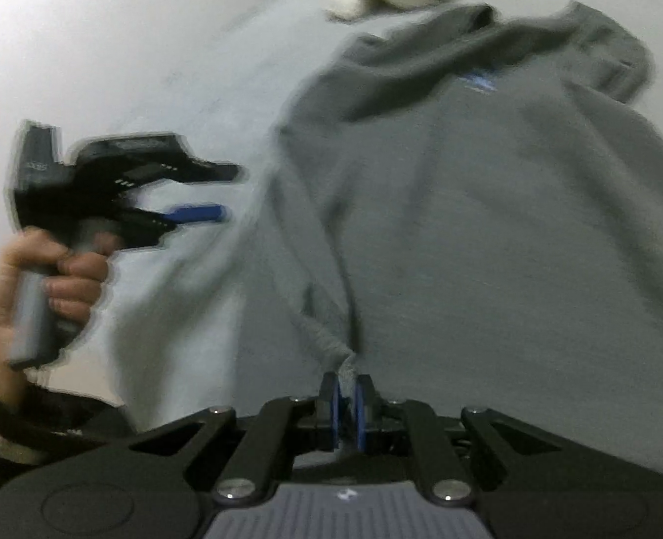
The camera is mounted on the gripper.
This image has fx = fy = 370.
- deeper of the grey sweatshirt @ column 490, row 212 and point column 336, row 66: point column 336, row 66
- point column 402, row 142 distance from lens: 11.2 in
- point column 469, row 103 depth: 10.7 in
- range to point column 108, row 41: 45.9 in
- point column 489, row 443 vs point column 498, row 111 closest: point column 489, row 443
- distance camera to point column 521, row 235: 7.5 in
